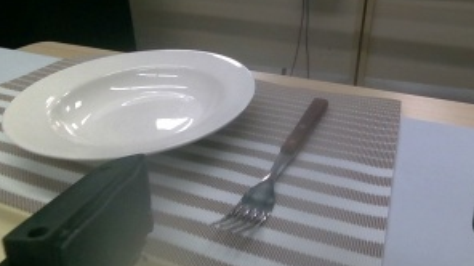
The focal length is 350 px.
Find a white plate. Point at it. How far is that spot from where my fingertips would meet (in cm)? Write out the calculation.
Where the fingertips would meet: pixel (308, 164), depth ~ 11.2 cm
White plate: pixel (138, 101), depth ~ 35.7 cm
Ahead = object depth - fingertip depth = 35.7 - 11.2 = 24.5 cm
Right of the fingertips ~ -15.6 cm
Down from the fingertips ~ -5.0 cm
Straight-line distance = sqrt(ahead**2 + right**2 + down**2) = sqrt(24.5**2 + (-15.6)**2 + (-5.0)**2) = 29.5 cm
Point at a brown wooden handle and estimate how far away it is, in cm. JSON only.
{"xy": [316, 109], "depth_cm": 34.2}
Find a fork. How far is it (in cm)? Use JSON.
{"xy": [247, 215], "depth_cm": 23.4}
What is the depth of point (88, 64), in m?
0.37
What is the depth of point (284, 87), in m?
0.43
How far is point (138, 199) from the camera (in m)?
0.08
